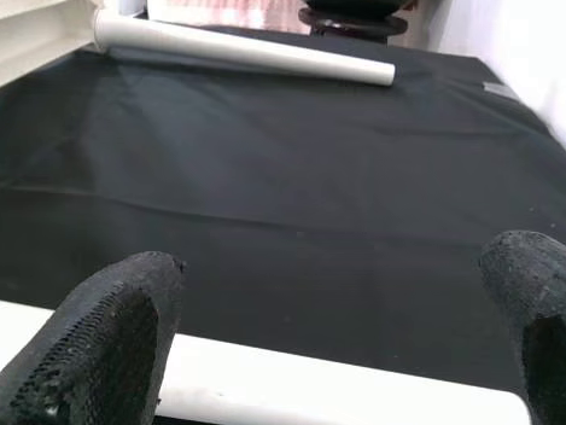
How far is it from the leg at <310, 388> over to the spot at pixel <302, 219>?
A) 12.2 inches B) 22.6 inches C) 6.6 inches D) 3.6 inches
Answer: C
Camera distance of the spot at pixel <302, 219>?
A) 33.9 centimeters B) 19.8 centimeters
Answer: A
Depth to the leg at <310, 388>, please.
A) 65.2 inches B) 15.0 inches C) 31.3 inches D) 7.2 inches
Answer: D
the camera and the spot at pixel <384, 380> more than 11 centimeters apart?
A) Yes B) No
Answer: A
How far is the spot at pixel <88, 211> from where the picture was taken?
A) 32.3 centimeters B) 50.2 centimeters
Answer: A
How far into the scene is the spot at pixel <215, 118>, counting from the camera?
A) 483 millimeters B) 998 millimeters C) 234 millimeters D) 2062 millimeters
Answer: A
